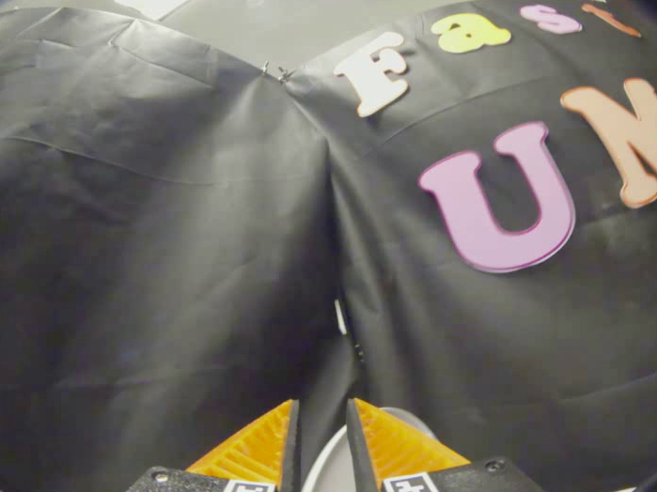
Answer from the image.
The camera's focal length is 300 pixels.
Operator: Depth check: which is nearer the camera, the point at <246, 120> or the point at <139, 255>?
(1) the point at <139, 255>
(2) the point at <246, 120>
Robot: 1
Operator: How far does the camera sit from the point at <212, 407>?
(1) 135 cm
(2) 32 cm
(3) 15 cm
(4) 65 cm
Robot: 2
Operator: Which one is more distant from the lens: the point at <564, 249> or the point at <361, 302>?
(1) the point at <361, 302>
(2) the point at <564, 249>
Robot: 1
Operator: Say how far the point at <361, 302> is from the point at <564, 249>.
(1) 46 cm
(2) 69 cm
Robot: 1
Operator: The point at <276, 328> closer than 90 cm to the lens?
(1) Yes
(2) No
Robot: 1
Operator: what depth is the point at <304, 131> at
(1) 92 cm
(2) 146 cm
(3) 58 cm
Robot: 1
